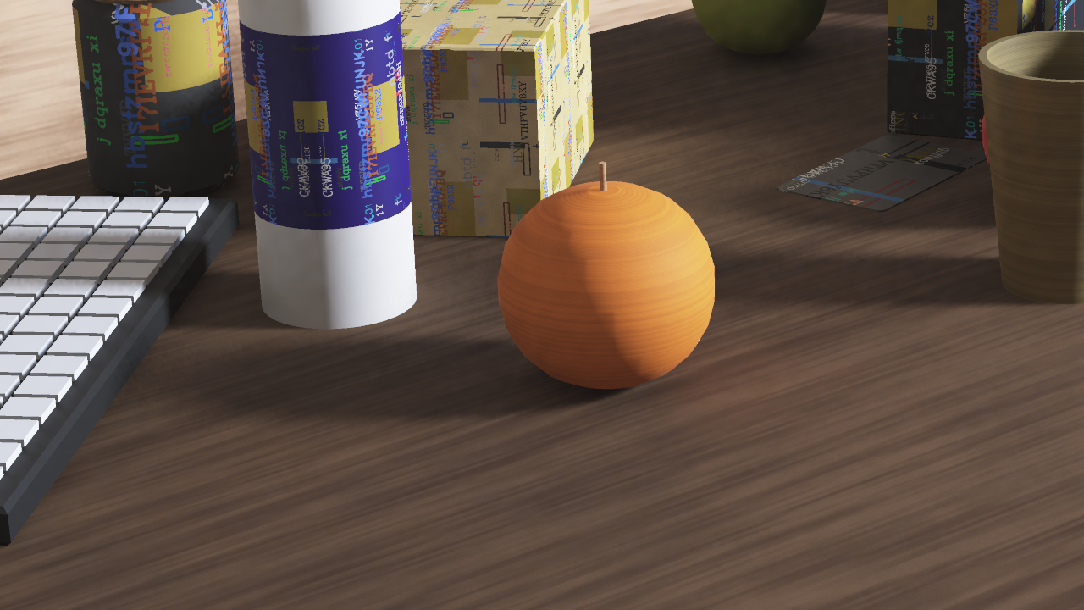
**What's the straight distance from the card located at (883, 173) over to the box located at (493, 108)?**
7 inches

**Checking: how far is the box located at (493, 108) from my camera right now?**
47 inches

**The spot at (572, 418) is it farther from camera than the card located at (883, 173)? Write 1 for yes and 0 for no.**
0

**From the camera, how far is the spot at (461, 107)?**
47 inches

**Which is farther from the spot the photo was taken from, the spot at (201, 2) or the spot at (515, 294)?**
The spot at (201, 2)

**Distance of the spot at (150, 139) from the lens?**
49 inches

